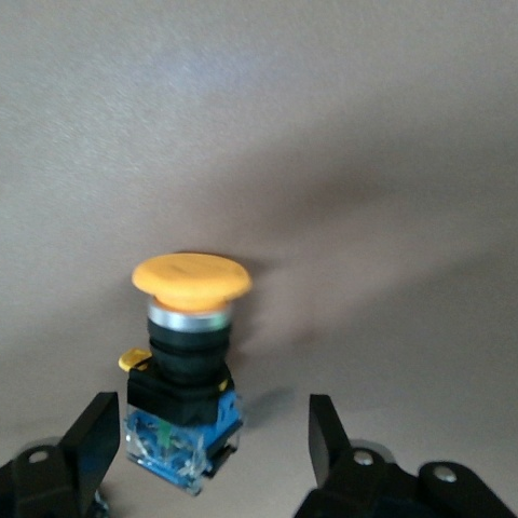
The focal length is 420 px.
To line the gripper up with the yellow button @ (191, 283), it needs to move 8mm to the left.
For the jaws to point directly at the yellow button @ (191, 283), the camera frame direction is up.
